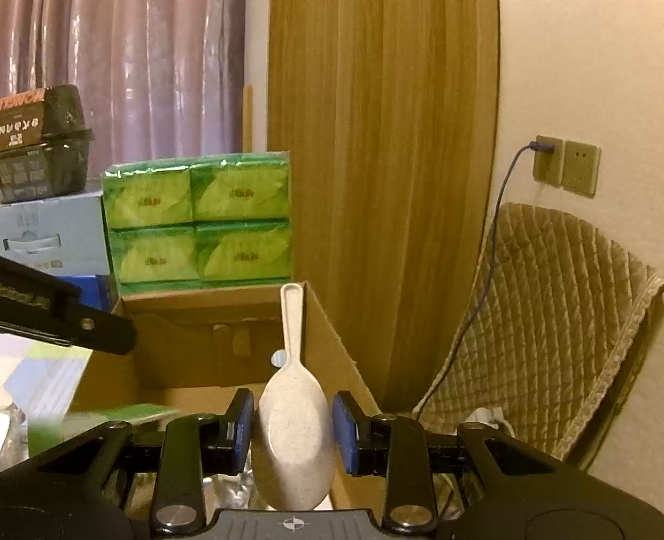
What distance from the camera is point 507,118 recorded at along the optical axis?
0.74m

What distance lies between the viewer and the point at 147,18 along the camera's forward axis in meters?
1.13

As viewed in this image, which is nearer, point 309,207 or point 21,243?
point 21,243

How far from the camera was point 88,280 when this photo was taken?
0.51m

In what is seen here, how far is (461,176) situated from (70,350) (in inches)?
30.15

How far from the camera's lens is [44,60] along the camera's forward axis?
1.04 metres

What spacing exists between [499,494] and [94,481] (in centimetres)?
7.1

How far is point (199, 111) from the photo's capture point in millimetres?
1278

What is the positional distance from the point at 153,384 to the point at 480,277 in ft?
2.02

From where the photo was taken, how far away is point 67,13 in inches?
40.38

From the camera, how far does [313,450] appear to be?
113mm

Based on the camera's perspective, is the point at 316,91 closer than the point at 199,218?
No

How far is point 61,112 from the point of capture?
17.48 inches

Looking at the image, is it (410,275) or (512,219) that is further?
(410,275)

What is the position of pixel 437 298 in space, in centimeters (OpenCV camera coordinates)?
(23.4, 6.1, 87.6)

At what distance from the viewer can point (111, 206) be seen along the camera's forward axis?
0.47 metres

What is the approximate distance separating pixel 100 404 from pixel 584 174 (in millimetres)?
725

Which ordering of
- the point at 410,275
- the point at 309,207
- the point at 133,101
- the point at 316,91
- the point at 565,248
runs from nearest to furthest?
1. the point at 565,248
2. the point at 316,91
3. the point at 309,207
4. the point at 410,275
5. the point at 133,101

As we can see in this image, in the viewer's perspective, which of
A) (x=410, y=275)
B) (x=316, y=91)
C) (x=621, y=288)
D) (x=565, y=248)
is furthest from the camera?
(x=410, y=275)

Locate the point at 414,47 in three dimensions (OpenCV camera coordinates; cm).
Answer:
(16.5, -42.6, 67.7)

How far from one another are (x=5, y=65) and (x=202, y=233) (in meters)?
1.35

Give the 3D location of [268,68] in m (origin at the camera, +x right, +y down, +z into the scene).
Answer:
(-0.102, -0.351, 0.634)

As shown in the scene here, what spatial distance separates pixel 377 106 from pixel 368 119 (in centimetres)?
3.2
